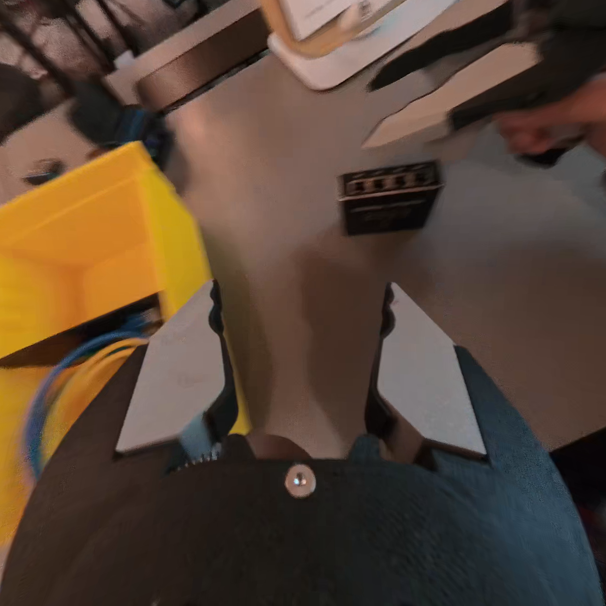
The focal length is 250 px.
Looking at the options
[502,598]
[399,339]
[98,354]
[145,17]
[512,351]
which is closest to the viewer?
[502,598]

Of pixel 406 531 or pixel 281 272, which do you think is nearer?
pixel 406 531

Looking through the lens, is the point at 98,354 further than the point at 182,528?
Yes

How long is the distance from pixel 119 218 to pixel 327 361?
0.937 ft

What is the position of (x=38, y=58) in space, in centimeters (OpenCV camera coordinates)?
(-48.9, -45.3, 47.1)

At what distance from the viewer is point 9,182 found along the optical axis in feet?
1.412

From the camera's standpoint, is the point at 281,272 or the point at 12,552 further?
the point at 281,272

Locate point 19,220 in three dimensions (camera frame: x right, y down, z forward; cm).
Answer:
(-29.1, -8.5, 26.2)

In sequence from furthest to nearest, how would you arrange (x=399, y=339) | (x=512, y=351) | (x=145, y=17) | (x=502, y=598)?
(x=145, y=17) > (x=512, y=351) > (x=399, y=339) > (x=502, y=598)

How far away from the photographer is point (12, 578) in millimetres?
41

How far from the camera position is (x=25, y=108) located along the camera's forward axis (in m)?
1.055

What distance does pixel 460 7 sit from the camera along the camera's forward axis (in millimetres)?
160

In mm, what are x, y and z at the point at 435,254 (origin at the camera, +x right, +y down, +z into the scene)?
(132, -49, 255)

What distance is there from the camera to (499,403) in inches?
2.71

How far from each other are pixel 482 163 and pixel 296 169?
205 mm

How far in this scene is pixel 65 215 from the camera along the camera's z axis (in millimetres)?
272

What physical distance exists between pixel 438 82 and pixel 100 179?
1.028 feet

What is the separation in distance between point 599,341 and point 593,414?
59 millimetres

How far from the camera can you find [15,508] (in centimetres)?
21.2

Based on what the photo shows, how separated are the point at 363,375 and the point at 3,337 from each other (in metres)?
0.352

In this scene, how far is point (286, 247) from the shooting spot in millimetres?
292

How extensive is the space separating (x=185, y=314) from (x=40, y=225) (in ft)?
0.996

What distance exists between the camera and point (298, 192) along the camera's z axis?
30.8 centimetres
